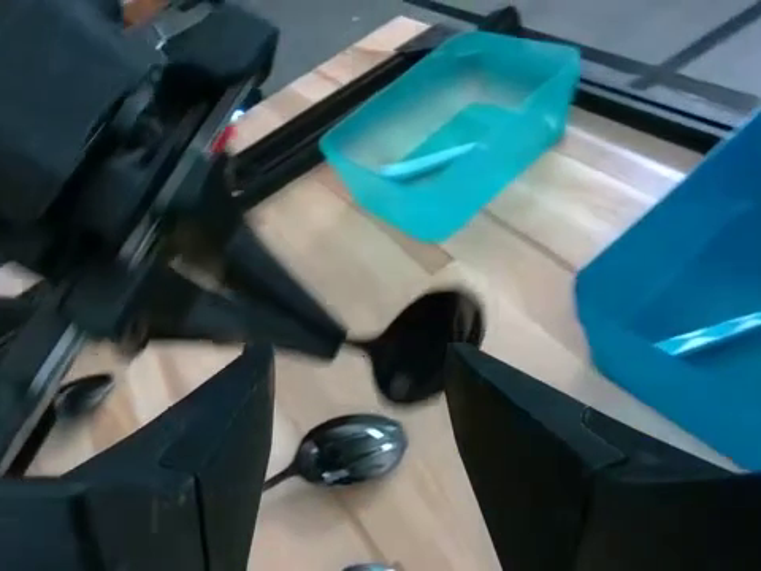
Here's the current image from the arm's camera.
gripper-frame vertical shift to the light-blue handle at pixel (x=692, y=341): 7.3 centimetres down.
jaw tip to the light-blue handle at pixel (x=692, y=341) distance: 25.4 centimetres.
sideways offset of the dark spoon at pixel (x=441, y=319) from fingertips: 2.4 centimetres right.
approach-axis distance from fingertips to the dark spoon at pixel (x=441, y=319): 4.2 centimetres.
